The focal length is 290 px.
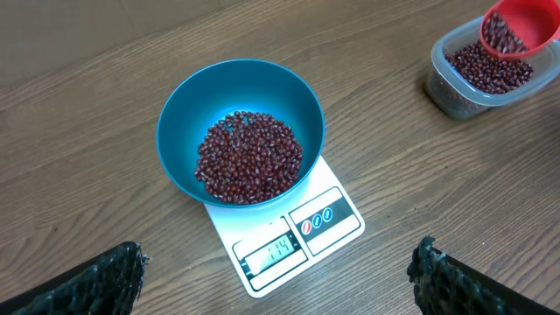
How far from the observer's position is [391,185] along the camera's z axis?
36.3 centimetres

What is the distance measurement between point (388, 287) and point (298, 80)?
24.9cm

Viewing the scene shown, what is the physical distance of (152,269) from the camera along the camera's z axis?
0.32 meters

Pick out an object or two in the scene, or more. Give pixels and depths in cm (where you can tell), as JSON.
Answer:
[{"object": "small white scale", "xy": [301, 241], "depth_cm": 32.0}, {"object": "clear plastic tub", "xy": [442, 92]}]

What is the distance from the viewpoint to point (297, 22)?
0.48 metres

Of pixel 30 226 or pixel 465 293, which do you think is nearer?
pixel 465 293

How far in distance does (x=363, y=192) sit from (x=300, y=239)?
4.05 inches

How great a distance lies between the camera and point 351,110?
0.41 meters

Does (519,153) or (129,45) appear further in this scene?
(129,45)

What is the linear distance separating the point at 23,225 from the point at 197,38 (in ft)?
1.17

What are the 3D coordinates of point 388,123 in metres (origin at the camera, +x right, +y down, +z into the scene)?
(0.152, -0.048, 0.400)

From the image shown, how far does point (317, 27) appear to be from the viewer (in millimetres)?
478

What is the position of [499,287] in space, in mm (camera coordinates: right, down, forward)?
(51, 30, 65)

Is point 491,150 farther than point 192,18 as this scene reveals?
No

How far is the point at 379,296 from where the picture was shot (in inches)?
12.25

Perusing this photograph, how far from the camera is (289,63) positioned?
447 mm

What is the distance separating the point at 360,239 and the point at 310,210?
7.0cm

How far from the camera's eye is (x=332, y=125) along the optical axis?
0.40 meters
